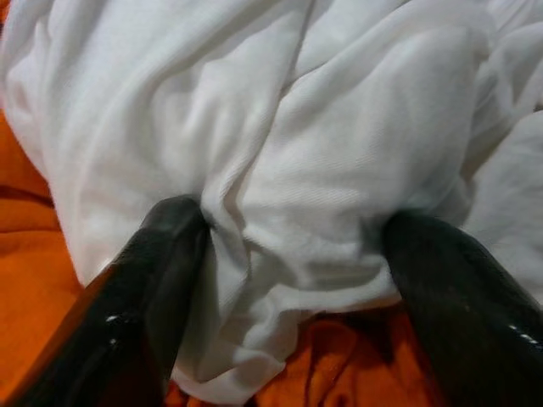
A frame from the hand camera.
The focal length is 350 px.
- Compute the depth of point (517, 259) in camera coordinates. Tell me briefly.
- 103 millimetres.
- Let me check the distance from the white cloth at (297, 153) to point (478, 336). Tell me briefly.
- Approximately 56 millimetres.
- Estimate the camera's range to point (397, 63). Tell me briefly.
- Looks like 85 millimetres.
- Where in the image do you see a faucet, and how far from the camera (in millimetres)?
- There isn't a faucet in this view.
